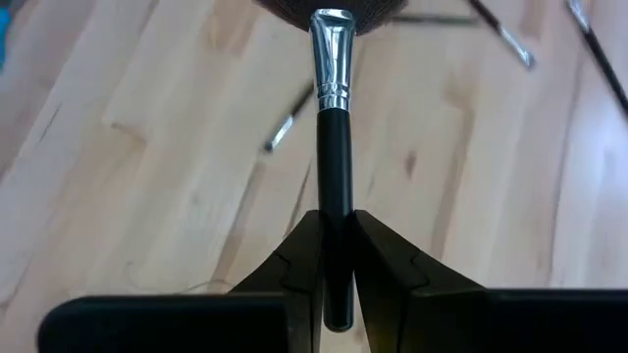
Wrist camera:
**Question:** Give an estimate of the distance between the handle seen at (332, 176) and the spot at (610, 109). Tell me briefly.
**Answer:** About 36.3 centimeters apart.

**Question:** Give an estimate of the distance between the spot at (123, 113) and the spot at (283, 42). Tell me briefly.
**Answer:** About 15.1 centimeters apart.

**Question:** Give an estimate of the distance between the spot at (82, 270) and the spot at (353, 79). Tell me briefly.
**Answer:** About 27.3 centimeters apart.

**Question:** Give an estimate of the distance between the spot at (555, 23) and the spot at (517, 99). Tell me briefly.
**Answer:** About 9.8 centimeters apart.

